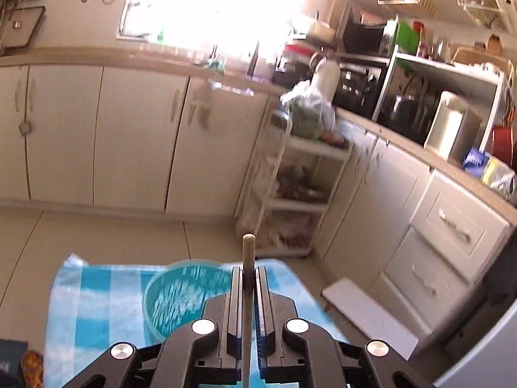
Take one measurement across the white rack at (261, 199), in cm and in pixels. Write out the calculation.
Actual span ≈ 38.7 cm
Edge pixels: (253, 176), (327, 207)
Span in the image = sqrt((327 - 253)^2 + (207 - 176)^2) = 80 px
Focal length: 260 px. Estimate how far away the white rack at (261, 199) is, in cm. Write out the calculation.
Depth = focal length * actual span / span in the image = 260 * 38.7 / 80 = 125.8 cm
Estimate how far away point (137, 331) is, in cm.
35.1
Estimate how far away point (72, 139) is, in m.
0.945
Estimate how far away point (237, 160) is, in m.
1.236
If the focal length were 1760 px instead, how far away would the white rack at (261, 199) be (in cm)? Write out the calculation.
Depth = focal length * actual span / span in the image = 1760 * 38.7 / 80 = 851.4 cm
